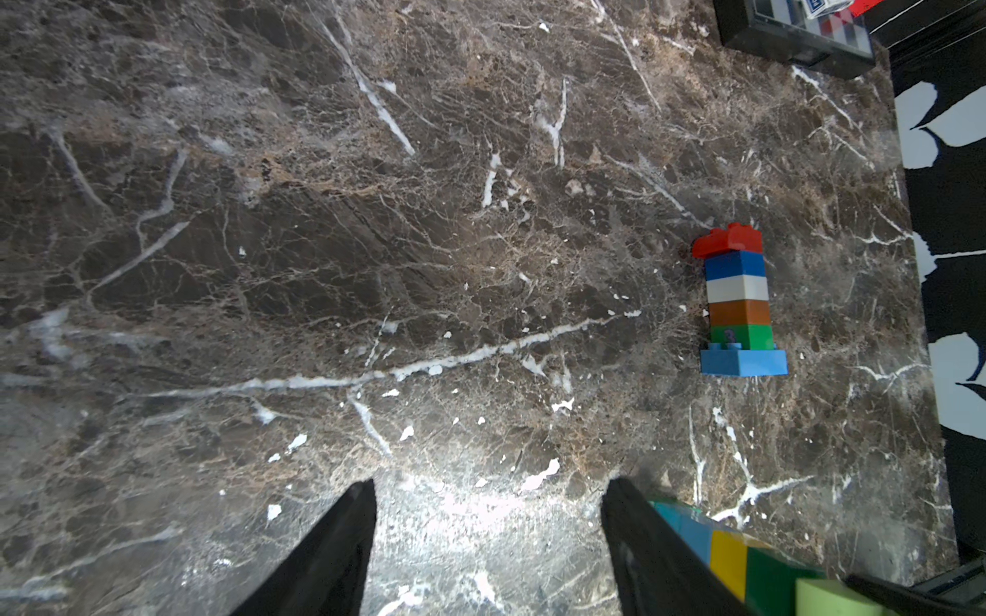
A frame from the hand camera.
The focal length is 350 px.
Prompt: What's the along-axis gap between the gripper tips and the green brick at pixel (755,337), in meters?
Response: around 0.17 m

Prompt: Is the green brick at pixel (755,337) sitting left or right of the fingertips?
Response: right

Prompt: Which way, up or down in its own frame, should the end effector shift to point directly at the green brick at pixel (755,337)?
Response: down

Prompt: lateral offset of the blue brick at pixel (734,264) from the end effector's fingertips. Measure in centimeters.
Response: 21 cm to the right

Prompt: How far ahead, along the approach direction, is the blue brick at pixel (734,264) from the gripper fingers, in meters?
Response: around 0.21 m

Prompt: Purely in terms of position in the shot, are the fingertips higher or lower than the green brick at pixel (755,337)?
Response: lower

